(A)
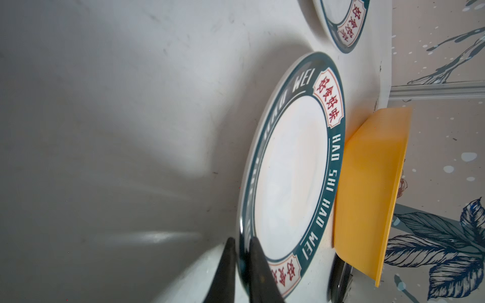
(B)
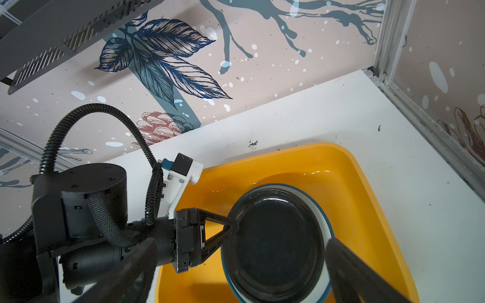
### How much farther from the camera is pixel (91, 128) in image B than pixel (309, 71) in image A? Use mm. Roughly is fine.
497

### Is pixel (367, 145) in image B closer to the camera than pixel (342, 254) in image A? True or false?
False

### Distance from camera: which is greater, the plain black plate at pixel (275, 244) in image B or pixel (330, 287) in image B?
plain black plate at pixel (275, 244) in image B

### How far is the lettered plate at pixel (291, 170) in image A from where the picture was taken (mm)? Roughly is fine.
137

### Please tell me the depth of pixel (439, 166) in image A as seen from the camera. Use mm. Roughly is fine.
597

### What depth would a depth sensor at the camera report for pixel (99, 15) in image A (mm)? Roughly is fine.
47

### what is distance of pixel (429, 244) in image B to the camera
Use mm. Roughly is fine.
242

